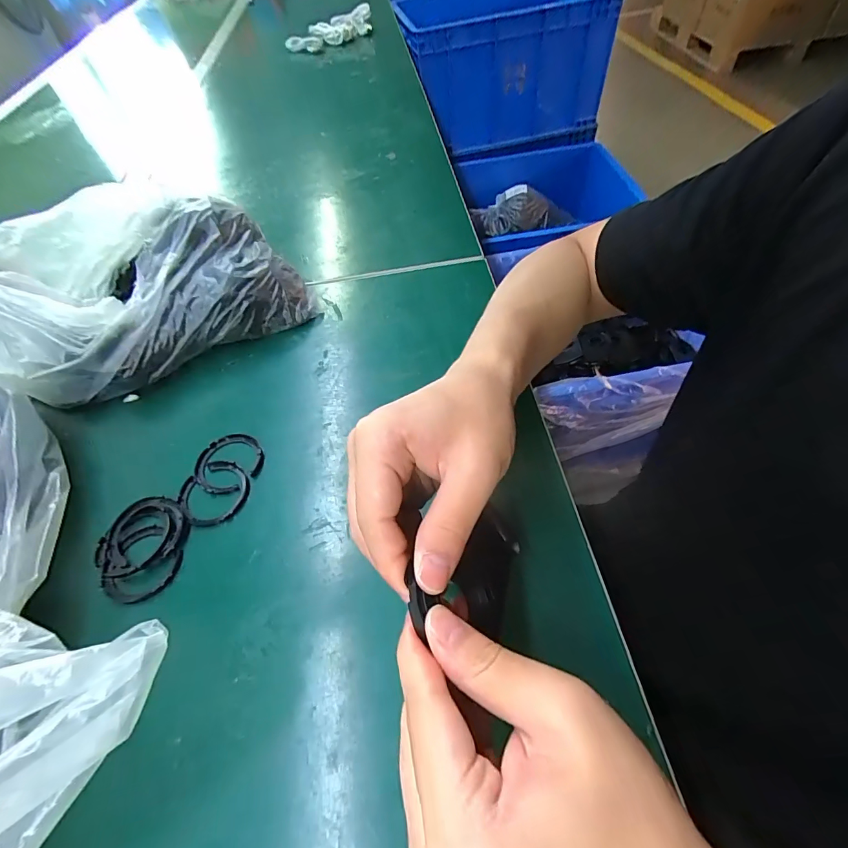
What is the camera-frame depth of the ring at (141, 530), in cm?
28.9
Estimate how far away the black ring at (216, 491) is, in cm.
30.7
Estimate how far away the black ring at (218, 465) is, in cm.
32.2
